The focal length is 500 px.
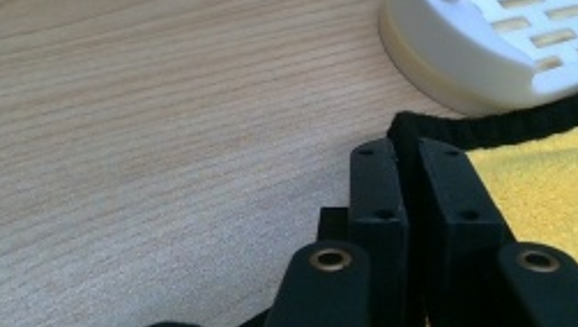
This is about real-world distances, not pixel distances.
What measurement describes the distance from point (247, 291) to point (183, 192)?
0.089 feet

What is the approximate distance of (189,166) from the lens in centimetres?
12.1

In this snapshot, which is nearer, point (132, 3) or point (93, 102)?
point (93, 102)

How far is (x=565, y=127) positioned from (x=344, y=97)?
68 mm

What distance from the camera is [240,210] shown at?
11.7 cm

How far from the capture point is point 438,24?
0.425ft

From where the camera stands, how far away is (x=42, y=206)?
110mm

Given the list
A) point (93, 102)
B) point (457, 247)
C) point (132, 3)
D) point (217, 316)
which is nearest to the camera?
point (457, 247)

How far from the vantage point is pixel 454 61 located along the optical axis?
0.435ft

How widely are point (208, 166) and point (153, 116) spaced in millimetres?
19

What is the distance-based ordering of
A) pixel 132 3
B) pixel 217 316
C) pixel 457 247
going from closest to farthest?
pixel 457 247 → pixel 217 316 → pixel 132 3

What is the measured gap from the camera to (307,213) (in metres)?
0.118

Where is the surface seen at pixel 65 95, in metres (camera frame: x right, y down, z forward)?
(-0.052, -0.016, 0.126)

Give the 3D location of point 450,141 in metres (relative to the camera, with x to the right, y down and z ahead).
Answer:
(0.042, -0.006, 0.125)

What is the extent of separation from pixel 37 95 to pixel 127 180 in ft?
0.103

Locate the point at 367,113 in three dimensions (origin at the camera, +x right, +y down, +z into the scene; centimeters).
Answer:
(2.2, -1.4, 13.9)

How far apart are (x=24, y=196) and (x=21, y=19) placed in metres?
0.052

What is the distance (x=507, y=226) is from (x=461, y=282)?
11 mm

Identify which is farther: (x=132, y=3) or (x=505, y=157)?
(x=132, y=3)

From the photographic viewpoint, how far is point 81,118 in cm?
12.3

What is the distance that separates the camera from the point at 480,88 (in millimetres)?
134

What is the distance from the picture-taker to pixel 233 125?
0.129 m
